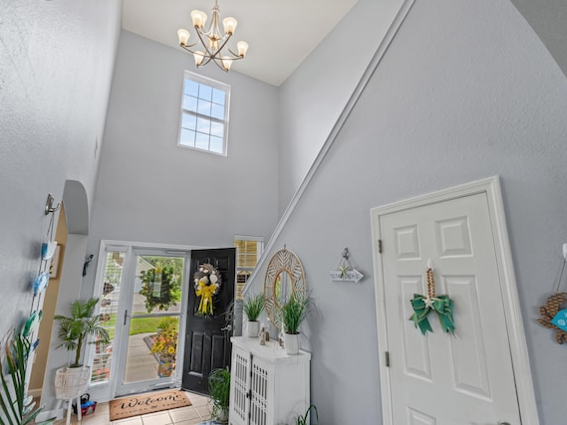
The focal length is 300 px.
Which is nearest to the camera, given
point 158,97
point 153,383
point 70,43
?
point 70,43

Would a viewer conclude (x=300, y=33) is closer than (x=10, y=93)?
No

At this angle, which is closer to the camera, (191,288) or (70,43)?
(70,43)

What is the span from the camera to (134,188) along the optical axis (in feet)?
15.6

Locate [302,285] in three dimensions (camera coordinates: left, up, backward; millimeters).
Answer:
(-172, -675, -2770)

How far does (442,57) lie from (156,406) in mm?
4921

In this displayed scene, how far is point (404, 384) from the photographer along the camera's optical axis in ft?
6.10

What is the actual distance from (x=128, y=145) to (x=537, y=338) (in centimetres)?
536

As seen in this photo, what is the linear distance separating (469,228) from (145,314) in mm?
4636

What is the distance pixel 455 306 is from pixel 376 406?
3.02ft

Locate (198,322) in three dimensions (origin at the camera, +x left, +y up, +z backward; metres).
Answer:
(1.34, -1.75, -4.68)

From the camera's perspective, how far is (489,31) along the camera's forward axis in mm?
1709

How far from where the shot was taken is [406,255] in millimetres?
1957

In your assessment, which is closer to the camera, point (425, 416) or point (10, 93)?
point (10, 93)

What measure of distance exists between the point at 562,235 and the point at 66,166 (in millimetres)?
2603

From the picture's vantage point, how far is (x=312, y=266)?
2.71 m

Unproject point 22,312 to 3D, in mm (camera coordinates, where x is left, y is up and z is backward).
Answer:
(1196, -456, -1338)

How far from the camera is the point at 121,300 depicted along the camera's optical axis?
448 cm

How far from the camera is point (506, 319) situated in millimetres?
1470

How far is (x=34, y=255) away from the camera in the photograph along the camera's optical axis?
136 centimetres

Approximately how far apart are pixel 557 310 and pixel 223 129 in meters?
5.71

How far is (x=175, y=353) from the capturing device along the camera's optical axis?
4.79m

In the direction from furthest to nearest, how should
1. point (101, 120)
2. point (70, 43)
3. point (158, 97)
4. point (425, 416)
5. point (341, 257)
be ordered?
1. point (158, 97)
2. point (101, 120)
3. point (341, 257)
4. point (425, 416)
5. point (70, 43)
